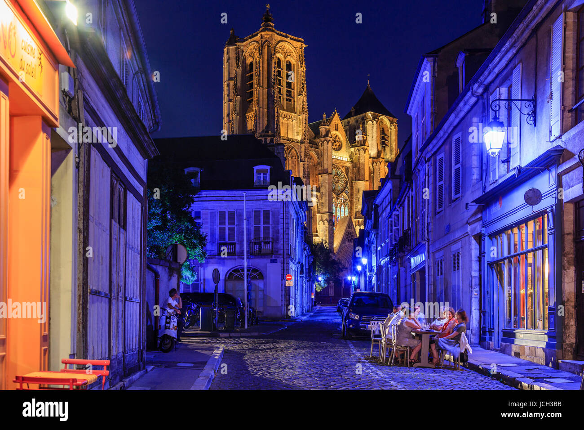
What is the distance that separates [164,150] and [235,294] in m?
13.5

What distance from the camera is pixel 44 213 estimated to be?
21.3ft

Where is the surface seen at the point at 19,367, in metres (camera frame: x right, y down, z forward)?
(-2.55, 1.43, 6.08)

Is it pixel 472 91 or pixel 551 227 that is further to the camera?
pixel 472 91

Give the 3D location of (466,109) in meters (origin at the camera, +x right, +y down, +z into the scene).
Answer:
(5.20, -3.15, 19.36)

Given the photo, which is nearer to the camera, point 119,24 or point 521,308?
point 119,24

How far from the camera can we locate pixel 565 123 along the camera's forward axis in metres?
12.3

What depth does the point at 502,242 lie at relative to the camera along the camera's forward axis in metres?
16.4

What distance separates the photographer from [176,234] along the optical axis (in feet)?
107

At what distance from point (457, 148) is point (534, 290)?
775 centimetres

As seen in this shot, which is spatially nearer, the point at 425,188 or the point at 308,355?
the point at 308,355

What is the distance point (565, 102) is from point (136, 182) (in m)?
8.25

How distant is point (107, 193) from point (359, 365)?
654 cm

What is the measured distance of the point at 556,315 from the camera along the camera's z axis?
1235 centimetres

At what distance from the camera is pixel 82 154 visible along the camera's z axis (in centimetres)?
751

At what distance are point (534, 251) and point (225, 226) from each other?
31.8 m

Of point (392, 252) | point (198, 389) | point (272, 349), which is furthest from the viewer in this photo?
point (392, 252)

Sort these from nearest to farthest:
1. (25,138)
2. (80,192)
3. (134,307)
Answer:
(25,138), (80,192), (134,307)

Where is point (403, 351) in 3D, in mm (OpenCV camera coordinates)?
(2359, 2890, 13695)

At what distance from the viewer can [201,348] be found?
682 inches

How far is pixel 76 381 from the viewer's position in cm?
564

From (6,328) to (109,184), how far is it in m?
3.72

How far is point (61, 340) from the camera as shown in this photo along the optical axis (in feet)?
22.9
